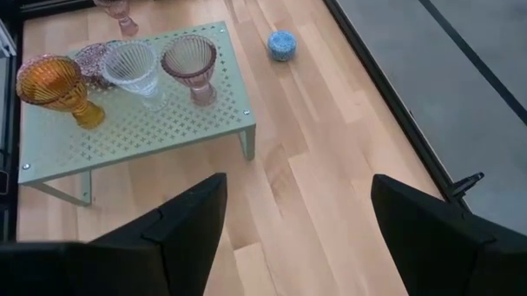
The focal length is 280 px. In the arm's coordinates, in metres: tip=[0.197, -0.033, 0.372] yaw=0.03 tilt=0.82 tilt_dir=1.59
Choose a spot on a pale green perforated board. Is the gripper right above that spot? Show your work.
Pale green perforated board: at (66, 149)
Where the gripper would land: (281, 258)
Error right in the picture ≈ -0.296 m
Error up in the picture ≈ 0.126 m
Picture right, in the arm's axes = (cos(yaw), sin(yaw)) = (cos(0.03), sin(0.03)) = (1.000, 0.030)
Picture up, in the arm's axes = (-sin(yaw), cos(yaw)) = (-0.030, 1.000)
Move = error right × picture right + error up × picture up = -0.296 × (1.000, 0.030) + 0.126 × (-0.030, 1.000) = (-0.300, 0.117) m
New position = tip + move = (0.197, -0.033) + (-0.300, 0.117) = (-0.103, 0.084) m
Distance to move = √((-0.300)² + 0.117²) = 0.322 m
Lined up (within 0.02 m)? 0.322 ≥ 0.02, so no
